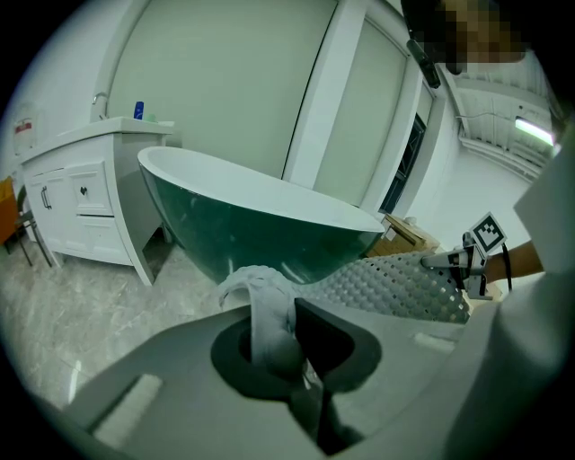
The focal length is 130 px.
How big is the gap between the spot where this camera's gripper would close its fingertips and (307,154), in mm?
943

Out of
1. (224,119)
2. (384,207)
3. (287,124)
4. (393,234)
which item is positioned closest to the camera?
(224,119)

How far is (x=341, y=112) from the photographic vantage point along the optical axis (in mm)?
816

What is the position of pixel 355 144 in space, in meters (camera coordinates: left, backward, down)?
(-0.581, -0.997, -0.770)

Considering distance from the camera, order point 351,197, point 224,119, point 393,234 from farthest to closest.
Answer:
point 351,197, point 393,234, point 224,119

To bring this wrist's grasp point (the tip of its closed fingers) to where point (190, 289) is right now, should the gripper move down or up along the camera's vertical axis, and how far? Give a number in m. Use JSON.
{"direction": "down", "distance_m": 0.139}

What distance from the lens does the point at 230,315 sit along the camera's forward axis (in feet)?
0.237

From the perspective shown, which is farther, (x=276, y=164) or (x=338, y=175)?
(x=338, y=175)

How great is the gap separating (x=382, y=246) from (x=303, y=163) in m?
1.099

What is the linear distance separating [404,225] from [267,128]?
138.3 cm

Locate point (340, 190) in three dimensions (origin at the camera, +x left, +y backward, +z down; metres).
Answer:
(-0.496, -1.215, -0.401)

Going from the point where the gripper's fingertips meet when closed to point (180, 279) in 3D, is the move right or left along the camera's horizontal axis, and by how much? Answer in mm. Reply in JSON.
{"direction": "left", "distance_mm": 389}

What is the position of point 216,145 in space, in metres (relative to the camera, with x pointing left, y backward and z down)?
(0.472, -0.746, -0.568)

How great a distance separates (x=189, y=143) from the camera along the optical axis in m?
0.666

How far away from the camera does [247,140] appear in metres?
0.795

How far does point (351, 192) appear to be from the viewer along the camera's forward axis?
4.175ft

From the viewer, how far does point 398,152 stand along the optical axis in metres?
0.961

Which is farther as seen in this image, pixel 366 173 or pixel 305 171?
pixel 366 173

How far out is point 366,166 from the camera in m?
1.154

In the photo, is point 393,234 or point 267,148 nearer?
point 267,148

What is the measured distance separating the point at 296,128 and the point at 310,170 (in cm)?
32.3

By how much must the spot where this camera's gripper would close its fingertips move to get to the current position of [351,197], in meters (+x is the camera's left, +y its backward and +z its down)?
(-0.640, -1.194, -0.413)

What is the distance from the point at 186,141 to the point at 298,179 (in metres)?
0.803

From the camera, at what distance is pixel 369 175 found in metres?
1.222

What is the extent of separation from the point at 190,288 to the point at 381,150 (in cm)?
177.1

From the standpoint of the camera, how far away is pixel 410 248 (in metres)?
0.950

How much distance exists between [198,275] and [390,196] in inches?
92.55
